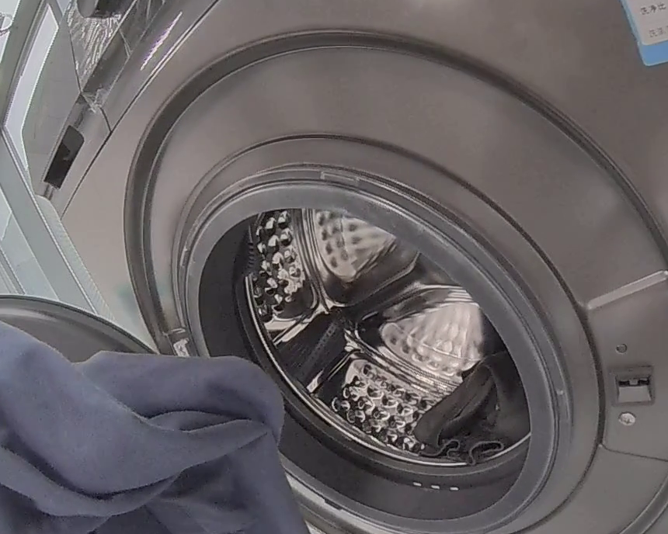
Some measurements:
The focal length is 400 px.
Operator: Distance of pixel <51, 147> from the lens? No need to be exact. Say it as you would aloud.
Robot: thirty-four centimetres
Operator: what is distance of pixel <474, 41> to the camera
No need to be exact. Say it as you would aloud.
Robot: fourteen centimetres
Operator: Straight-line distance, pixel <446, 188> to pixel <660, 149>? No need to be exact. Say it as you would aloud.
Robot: nine centimetres
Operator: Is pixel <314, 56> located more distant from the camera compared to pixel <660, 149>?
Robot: yes
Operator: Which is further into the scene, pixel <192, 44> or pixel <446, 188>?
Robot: pixel <192, 44>
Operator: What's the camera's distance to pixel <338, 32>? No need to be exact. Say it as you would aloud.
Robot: seventeen centimetres
